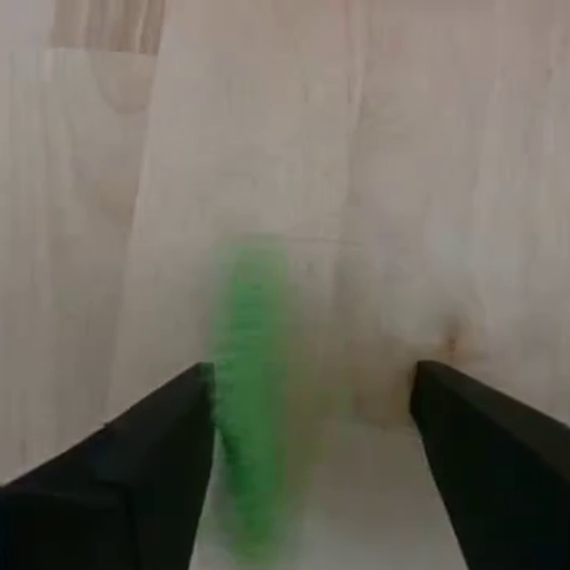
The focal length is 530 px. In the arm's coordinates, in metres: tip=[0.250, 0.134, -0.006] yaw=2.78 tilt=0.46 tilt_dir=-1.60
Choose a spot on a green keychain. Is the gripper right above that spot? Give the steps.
Green keychain: at (254, 349)
Where the gripper would land: (317, 384)
Gap right in the image ≈ -0.012 m
Gap up in the image ≈ 0.007 m
Image right, in the arm's axes = (cos(yaw), sin(yaw)) = (cos(2.78), sin(2.78)) = (-0.935, 0.354)
Image up, in the arm's axes = (-sin(yaw), cos(yaw)) = (-0.354, -0.935)
Move = gap right · image right + gap up · image up = -0.012 · (-0.935, 0.354) + 0.007 · (-0.354, -0.935) = (0.009, -0.011) m
Goal = tip + move = (0.250, 0.134) + (0.009, -0.011) = (0.259, 0.123) m
Distance to move = √(0.009² + (-0.011)²) = 0.014 m
Lined up (within 0.02 m)? 0.014 < 0.02, so yes
